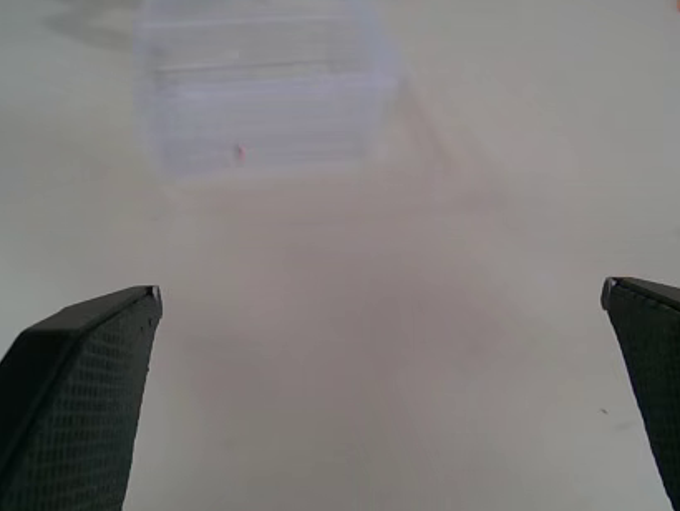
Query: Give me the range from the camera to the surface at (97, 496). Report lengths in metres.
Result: Approximately 0.075 metres
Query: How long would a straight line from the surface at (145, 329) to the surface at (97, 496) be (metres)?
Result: Approximately 0.028 metres
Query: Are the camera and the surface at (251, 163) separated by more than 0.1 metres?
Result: Yes
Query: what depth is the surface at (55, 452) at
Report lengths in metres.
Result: Approximately 0.065 metres
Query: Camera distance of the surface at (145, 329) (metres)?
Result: Approximately 0.097 metres
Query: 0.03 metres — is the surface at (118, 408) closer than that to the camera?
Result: No
